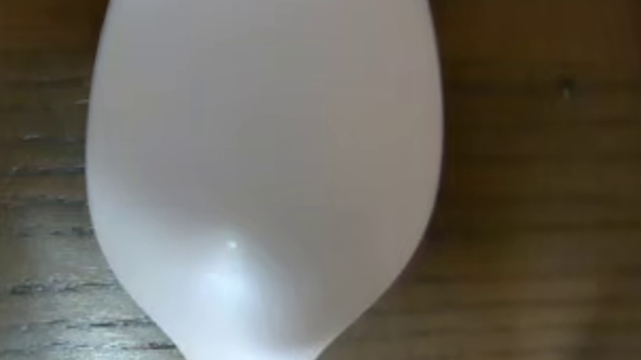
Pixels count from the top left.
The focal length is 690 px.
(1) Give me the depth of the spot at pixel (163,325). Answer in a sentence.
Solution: I'd estimate 0.072 metres.
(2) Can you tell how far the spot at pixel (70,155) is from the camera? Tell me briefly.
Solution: 0.070 metres or so.
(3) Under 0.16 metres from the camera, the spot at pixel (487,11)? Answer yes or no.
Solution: yes
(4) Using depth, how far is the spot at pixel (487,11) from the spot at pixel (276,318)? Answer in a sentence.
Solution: That's roughly 0.036 metres.
